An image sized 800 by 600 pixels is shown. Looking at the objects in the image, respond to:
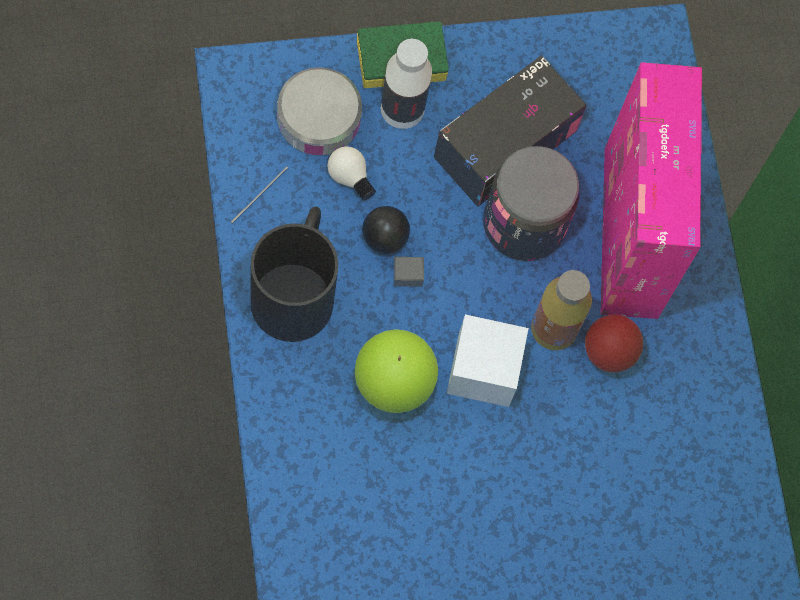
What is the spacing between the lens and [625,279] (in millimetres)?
1967

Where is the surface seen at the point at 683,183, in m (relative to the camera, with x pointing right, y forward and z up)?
(0.259, 1.895, 0.106)

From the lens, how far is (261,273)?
6.679ft

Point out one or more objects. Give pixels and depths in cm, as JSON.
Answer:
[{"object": "block", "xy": [408, 271], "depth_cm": 204.6}, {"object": "box", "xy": [508, 126], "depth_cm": 205.3}]

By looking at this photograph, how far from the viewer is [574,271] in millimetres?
1943

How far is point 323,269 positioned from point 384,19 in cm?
100.6

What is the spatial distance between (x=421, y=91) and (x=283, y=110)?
0.469 feet

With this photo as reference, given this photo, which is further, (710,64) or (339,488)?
(710,64)

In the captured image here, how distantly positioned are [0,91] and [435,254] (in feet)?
3.377

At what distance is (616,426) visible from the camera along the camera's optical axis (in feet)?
6.664

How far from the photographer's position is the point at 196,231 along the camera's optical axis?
2837 mm

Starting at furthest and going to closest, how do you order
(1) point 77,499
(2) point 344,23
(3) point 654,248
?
(2) point 344,23, (1) point 77,499, (3) point 654,248

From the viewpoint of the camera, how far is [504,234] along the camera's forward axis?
79.97 inches

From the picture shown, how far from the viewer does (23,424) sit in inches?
107.53

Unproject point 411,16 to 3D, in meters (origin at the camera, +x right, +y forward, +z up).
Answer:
(0.016, 2.967, 0.405)

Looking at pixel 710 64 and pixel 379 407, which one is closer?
pixel 379 407

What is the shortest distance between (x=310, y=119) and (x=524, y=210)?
0.247 m

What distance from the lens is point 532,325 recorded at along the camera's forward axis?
2049 millimetres
